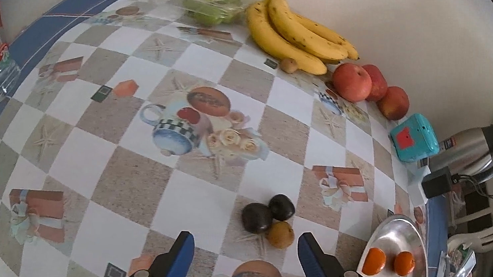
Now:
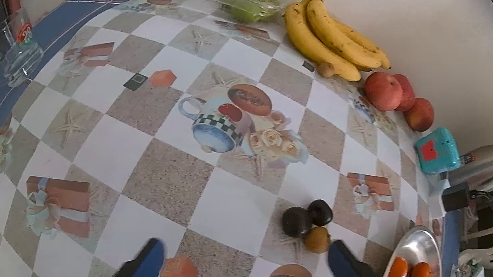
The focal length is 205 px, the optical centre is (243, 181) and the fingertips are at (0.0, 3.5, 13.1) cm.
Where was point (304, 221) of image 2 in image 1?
[263, 216]
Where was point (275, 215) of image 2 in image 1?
[235, 212]
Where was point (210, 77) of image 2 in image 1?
[170, 83]
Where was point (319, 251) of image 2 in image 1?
[283, 246]
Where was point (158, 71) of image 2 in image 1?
[122, 82]
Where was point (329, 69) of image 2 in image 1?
[292, 65]
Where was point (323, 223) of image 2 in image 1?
[285, 217]
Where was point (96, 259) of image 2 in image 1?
[72, 262]
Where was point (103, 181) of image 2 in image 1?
[74, 189]
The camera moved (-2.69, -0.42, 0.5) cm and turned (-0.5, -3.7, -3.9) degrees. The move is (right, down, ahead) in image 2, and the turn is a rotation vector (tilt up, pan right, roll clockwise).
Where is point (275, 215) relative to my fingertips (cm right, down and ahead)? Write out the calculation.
In image 1: (235, 212)
Lens distortion: small
Corrected for the turn = (235, 212) rotated by (0.5, 3.7, 3.9) degrees = (246, 210)
Shift in x = 246 - 275 = -29 px
Pixels from centre = 246 - 243 = 3 px
Depth = (focal length × move right - pixels from centre × move ahead) / shift = (205 × (-2.69) - 3 × 0.5) / (-29) = (-551.45 - 1.5) / (-29) = -552.95 / (-29) = 19.1 cm
Right of the camera = (x - centre x) × depth / focal length = (275 - 243) × 19.1 / 205 = 3.0 cm
Down from the camera = (y - centre y) × depth / focal length = (215 - 181) × 19.1 / 205 = 3.2 cm
Offset = (right, down, depth) - fingertips = (3.0, 3.2, 19.1) - (0.0, 3.5, 13.1) = (3.0, -0.3, 6.0) cm
Is that point where the fingertips would close? no
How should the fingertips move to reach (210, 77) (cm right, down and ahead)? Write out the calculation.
In image 1: (170, 83)
Lens distortion: too large to triangulate
Estimated depth ≈ 21.3 cm
Right of the camera ≈ -3.9 cm
Down from the camera ≈ -12.0 cm
Offset = (right, down, depth) - fingertips = (-3.9, -12.0, 21.3) - (0.0, 3.5, 13.1) = (-3.9, -15.5, 8.2) cm
Is that point where the fingertips would close? no
